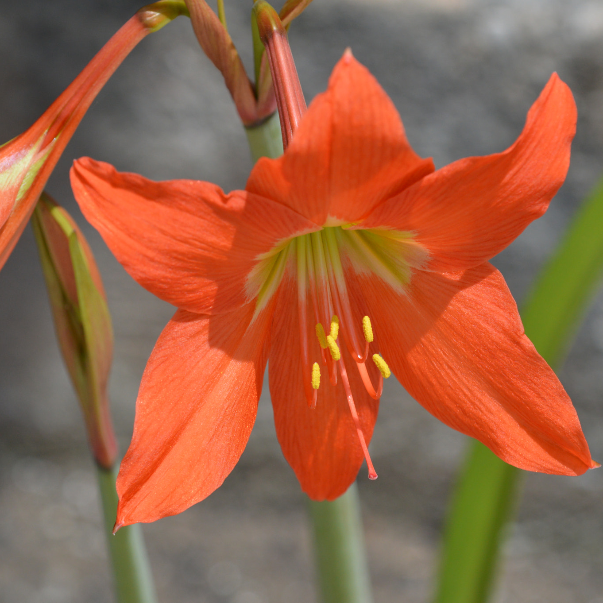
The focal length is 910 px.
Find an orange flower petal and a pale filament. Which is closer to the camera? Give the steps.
Orange flower petal: pixel (182, 232), depth ≈ 17.4 cm
Pale filament: pixel (332, 325), depth ≈ 20.6 cm
Depths: 17.4 < 20.6
Answer: orange flower petal
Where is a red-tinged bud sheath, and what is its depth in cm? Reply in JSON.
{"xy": [78, 318], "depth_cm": 21.4}
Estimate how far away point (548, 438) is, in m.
0.191
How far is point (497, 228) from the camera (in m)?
0.184
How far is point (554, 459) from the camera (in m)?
0.190
